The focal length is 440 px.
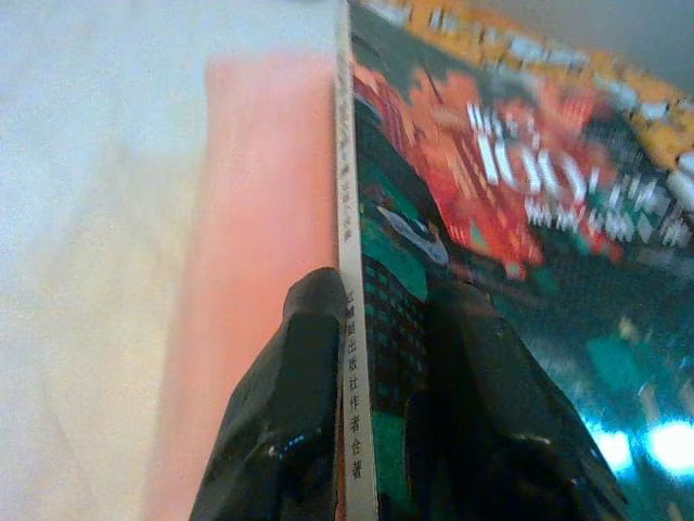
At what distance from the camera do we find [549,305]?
0.118m

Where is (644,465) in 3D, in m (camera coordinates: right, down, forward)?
(0.065, 0.045, 0.098)

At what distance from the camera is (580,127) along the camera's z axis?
16.8cm

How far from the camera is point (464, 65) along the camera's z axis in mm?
176

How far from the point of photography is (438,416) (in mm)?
79

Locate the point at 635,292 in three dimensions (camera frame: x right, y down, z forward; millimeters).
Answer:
(82, 8, 126)

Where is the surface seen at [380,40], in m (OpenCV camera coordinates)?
(0.012, -0.083, 0.166)

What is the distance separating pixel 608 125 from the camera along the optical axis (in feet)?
0.568

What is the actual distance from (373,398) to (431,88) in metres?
0.122

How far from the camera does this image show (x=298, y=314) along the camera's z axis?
0.081m

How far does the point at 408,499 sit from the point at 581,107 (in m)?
0.167

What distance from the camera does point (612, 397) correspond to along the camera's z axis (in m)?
0.105

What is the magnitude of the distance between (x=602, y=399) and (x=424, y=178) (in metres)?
0.075

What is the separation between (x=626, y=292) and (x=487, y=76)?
100 millimetres

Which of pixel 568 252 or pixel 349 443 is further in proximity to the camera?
pixel 568 252

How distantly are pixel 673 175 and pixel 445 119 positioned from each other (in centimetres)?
9.0

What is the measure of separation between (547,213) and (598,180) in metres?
0.030

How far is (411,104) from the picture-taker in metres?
0.151

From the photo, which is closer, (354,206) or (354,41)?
(354,206)

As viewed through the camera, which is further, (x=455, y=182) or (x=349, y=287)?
(x=455, y=182)

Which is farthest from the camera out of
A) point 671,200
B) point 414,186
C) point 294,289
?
point 671,200

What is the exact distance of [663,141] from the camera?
0.175 meters

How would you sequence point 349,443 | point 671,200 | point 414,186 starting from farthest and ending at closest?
point 671,200
point 414,186
point 349,443
